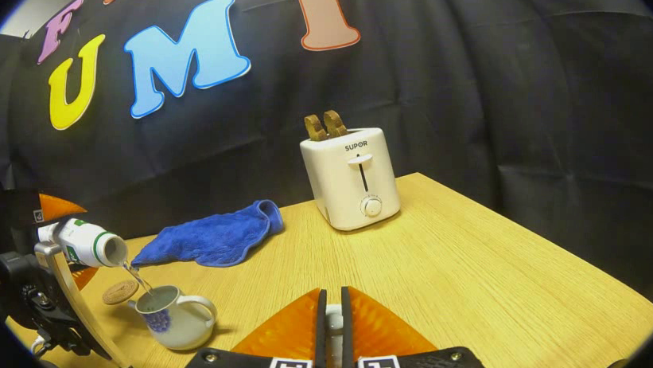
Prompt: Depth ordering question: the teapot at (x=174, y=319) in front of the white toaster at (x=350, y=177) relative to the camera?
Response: yes

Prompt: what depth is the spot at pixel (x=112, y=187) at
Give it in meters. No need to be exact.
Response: 0.57

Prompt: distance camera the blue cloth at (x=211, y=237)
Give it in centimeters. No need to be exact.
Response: 46

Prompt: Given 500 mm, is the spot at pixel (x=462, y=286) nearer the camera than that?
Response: yes

